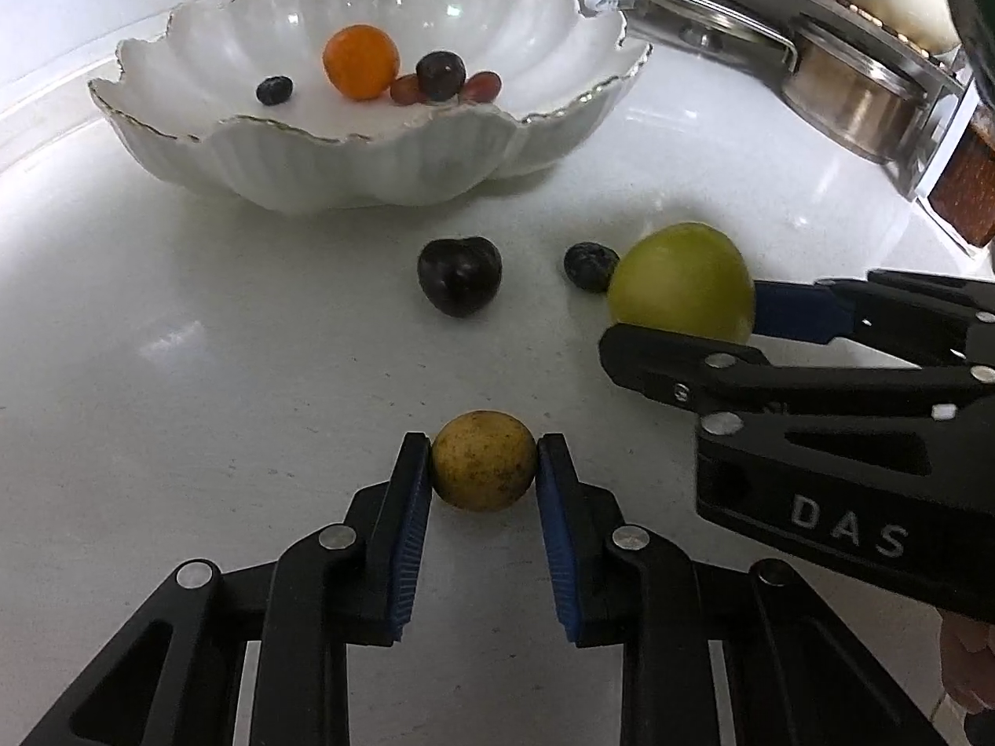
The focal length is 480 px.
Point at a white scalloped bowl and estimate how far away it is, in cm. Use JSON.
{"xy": [184, 111], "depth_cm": 21.3}
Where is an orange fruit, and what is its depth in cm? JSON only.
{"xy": [360, 58], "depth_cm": 22.8}
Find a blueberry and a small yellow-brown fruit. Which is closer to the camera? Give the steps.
Blueberry: at (590, 264), depth ~ 17.6 cm
Small yellow-brown fruit: at (486, 451), depth ~ 10.7 cm
Depths: 10.7 < 17.6
Answer: small yellow-brown fruit
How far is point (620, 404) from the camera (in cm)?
15.4
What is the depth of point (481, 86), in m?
0.247
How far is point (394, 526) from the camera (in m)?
0.082
